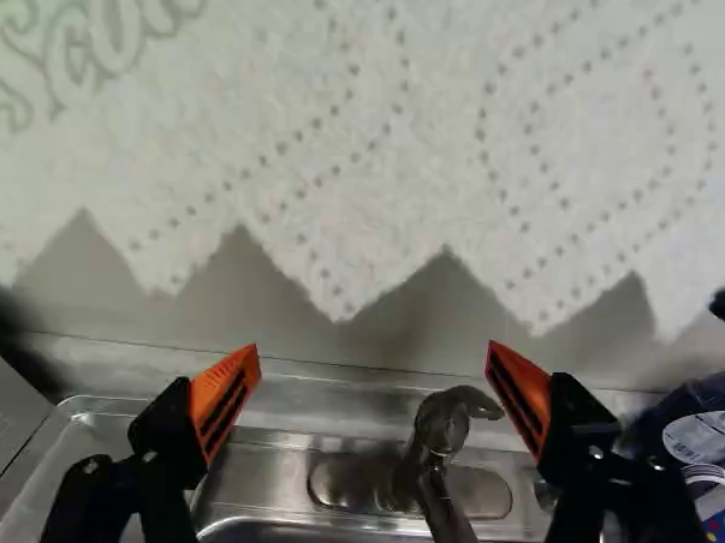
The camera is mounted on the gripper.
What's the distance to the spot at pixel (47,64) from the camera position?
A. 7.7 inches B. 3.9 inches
A
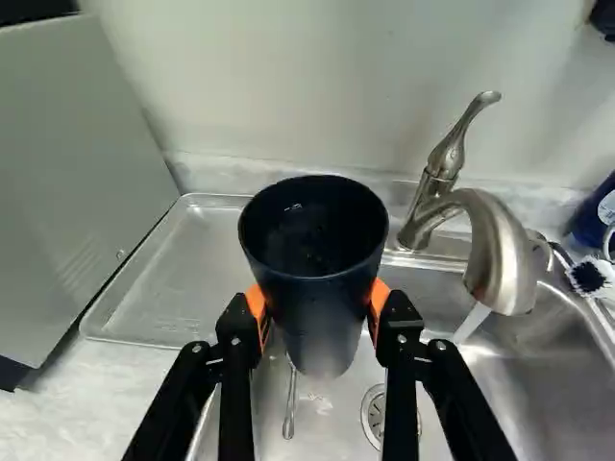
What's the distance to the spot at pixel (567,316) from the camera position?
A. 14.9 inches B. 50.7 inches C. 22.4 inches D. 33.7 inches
A
